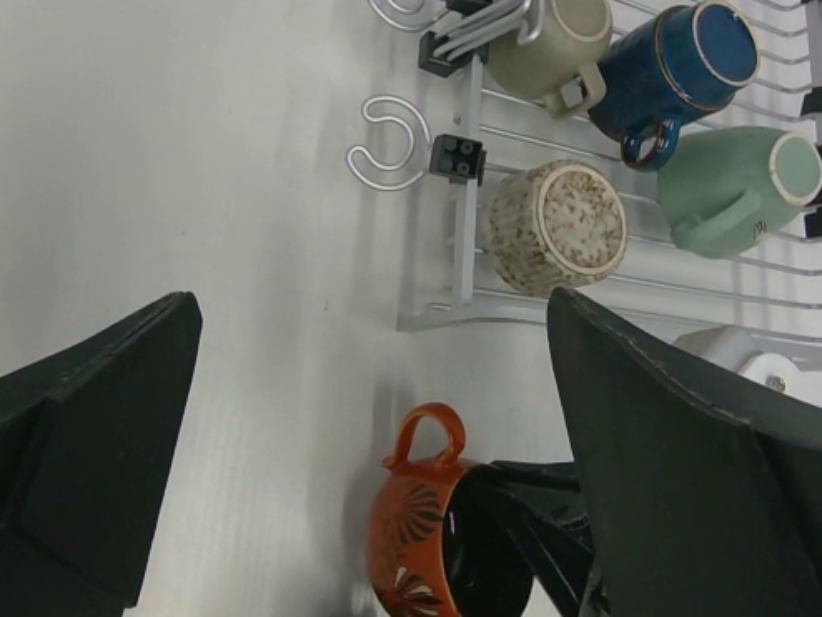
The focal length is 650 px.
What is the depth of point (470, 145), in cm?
31.5
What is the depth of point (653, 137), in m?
0.371
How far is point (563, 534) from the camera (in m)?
0.269
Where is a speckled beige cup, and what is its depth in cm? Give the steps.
Position in the image: (558, 227)
Opposite edges: (484, 251), (623, 205)
Apparent size = sqrt((623 - 484)^2 + (251 - 205)^2) = 146 px
Real size: about 7.8 cm
Distance = focal length * real size / apparent size = 650 * 7.8 / 146 = 34.7 cm
